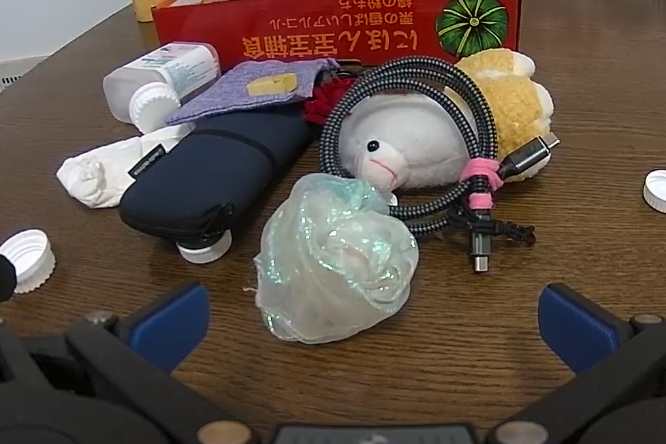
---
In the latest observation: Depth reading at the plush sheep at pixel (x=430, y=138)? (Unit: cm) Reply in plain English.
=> Its depth is about 26.1 cm.
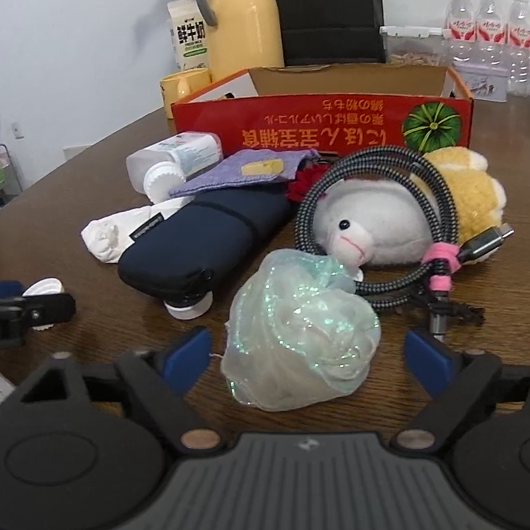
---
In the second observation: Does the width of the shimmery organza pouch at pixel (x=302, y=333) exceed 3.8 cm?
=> Yep.
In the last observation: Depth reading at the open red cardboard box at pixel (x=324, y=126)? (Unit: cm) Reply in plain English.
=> 35.9 cm or so.
